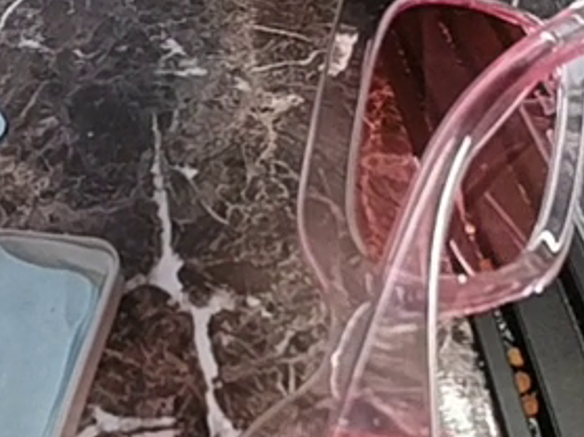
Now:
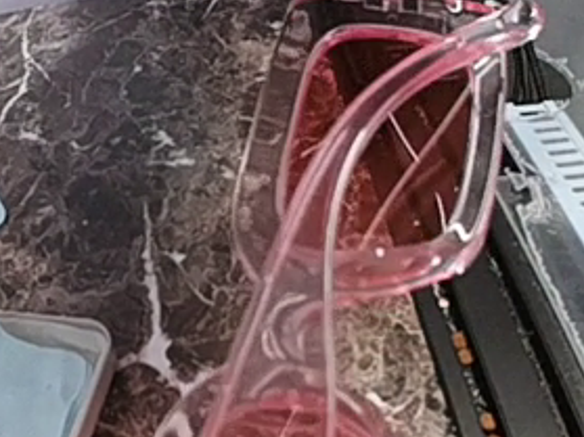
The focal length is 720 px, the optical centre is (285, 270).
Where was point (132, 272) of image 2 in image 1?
[141, 188]
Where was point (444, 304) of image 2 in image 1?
hidden
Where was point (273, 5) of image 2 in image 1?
out of view
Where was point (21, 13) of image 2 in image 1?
out of view
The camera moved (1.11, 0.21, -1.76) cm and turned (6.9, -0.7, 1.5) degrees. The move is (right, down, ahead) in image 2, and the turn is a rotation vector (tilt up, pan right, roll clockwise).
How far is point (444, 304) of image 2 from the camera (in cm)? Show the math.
Same point in image 1: hidden, so can't triangulate
Estimated depth ≈ 31.1 cm
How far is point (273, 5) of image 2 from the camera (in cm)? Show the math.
Same point in image 1: out of view, so can't triangulate
Estimated depth ≈ 53.8 cm
